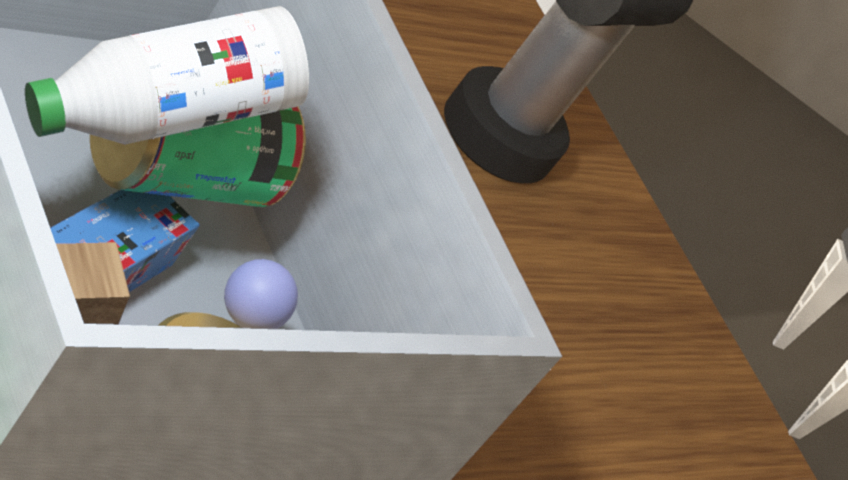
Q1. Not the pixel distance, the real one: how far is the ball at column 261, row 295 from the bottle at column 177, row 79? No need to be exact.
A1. 142mm

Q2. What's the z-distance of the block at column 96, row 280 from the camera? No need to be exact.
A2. 1070mm

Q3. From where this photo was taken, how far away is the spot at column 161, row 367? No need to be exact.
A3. 936mm

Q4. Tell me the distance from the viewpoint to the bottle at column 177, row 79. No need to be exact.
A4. 1079mm

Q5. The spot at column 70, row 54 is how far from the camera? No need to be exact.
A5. 1303mm

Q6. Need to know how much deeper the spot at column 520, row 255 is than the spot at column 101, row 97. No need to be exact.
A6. 355mm

